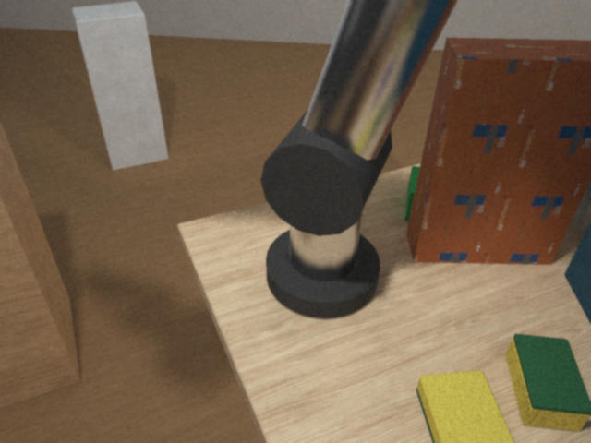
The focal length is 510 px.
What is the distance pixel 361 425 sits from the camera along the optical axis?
507 mm

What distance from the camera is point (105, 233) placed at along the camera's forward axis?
1.924 meters

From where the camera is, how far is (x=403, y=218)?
29.89 inches

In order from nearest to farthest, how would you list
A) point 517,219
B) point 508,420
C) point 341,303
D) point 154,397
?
point 508,420, point 341,303, point 517,219, point 154,397

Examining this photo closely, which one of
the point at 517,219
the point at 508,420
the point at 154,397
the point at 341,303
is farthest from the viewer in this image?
the point at 154,397

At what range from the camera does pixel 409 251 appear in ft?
2.308

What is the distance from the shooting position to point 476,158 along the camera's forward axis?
1.909ft

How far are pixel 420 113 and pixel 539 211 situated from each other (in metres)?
2.170

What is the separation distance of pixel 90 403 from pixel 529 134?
1.295 meters

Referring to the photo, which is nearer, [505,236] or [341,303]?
[341,303]

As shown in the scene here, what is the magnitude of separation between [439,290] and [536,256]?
0.475 ft

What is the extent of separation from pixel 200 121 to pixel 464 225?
2.133 metres

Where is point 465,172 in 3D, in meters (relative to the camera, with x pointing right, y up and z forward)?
(0.197, 0.057, 0.594)

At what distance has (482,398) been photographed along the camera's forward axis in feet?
1.647

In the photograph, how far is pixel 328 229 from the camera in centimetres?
53.0

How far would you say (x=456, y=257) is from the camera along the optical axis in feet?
2.233

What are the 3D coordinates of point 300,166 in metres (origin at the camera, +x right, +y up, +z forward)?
(0.005, 0.053, 0.495)

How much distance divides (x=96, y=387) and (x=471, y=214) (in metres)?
1.197

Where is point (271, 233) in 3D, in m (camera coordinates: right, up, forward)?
(-0.033, -0.016, 0.729)

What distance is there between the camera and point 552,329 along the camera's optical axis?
0.604m

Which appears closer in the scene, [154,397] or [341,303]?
[341,303]

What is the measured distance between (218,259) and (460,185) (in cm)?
32.1

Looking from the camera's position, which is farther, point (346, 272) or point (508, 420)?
point (346, 272)
